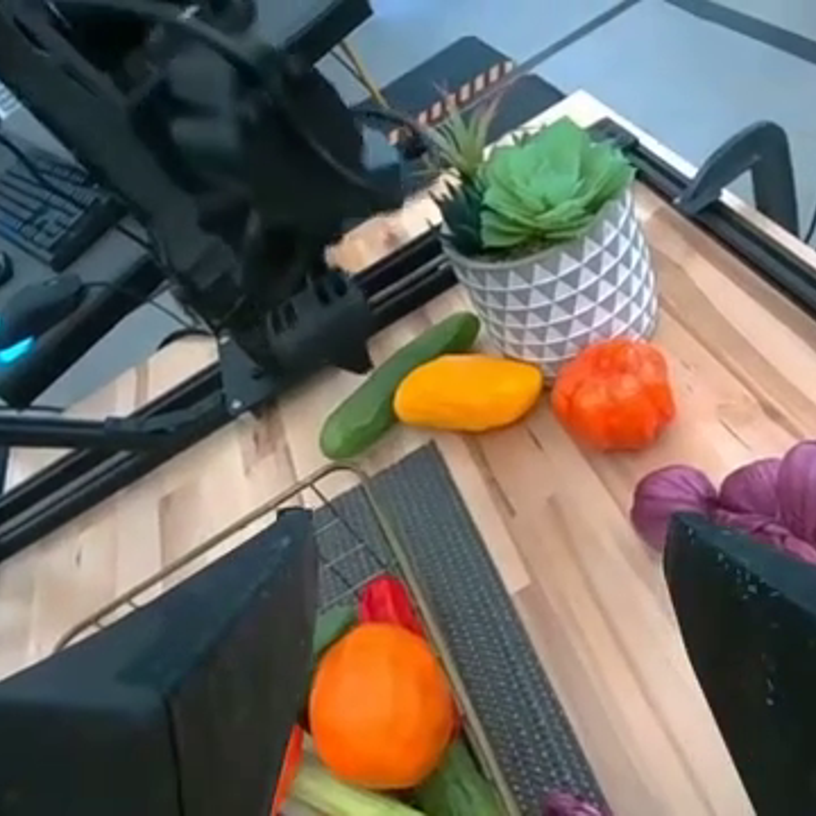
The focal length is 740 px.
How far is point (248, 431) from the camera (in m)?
0.679
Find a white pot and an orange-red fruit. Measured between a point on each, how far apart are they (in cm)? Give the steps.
White pot: at (563, 295), depth ~ 47.3 cm
Orange-red fruit: at (615, 391), depth ~ 45.8 cm
Offset across the image ~ 6.8 cm
Depth offset = 47.3 - 45.8 = 1.5 cm
Total distance = sqrt(offset across the image**2 + depth offset**2) = sqrt(6.8**2 + 1.5**2) = 7.0 cm
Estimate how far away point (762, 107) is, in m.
2.001
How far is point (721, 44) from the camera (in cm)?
226.7
